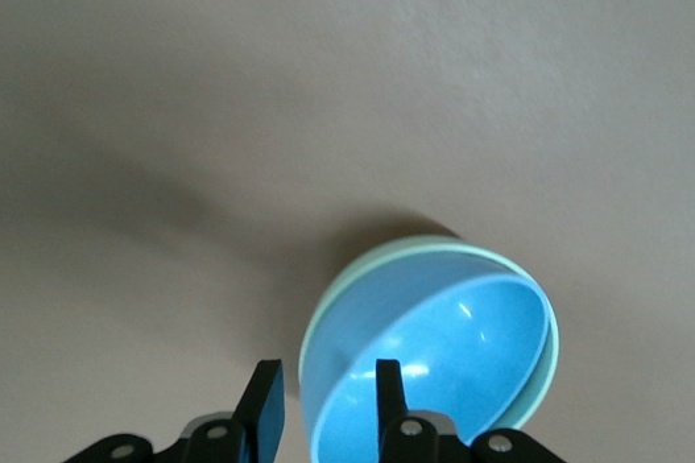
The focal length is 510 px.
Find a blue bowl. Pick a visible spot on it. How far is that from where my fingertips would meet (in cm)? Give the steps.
Where the fingertips would meet: pixel (329, 388), depth ~ 16.4 cm
Blue bowl: pixel (455, 331), depth ~ 27.7 cm
Ahead = object depth - fingertip depth = 27.7 - 16.4 = 11.3 cm
Right of the fingertips ~ 6.1 cm
Down from the fingertips ~ 1.1 cm
Total distance = sqrt(ahead**2 + right**2 + down**2) = sqrt(11.3**2 + 6.1**2 + 1.1**2) = 12.9 cm
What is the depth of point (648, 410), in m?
0.359
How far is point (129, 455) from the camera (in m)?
0.106
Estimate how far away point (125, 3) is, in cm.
23.9
